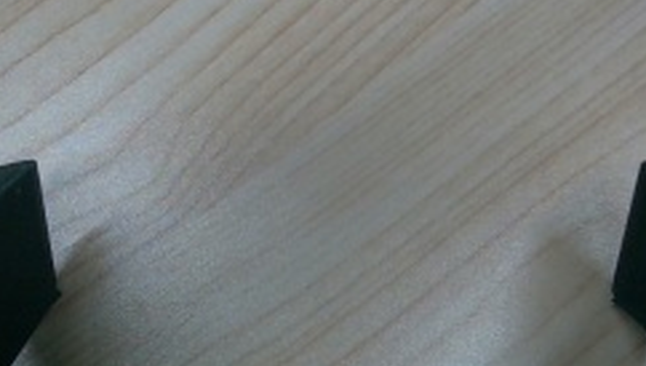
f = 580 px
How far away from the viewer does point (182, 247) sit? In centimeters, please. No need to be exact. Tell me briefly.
From the viewpoint of this photo, point (182, 247) is 10 centimeters away.
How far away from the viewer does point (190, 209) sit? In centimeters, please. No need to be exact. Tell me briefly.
From the viewpoint of this photo, point (190, 209) is 10 centimeters away.
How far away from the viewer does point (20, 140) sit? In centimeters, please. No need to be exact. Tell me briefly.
From the viewpoint of this photo, point (20, 140) is 11 centimeters away.
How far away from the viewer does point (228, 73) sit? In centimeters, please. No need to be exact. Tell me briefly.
From the viewpoint of this photo, point (228, 73) is 11 centimeters away.
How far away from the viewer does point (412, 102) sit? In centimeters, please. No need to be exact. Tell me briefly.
From the viewpoint of this photo, point (412, 102) is 11 centimeters away.
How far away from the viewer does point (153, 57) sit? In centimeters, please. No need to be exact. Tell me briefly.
From the viewpoint of this photo, point (153, 57) is 11 centimeters away.
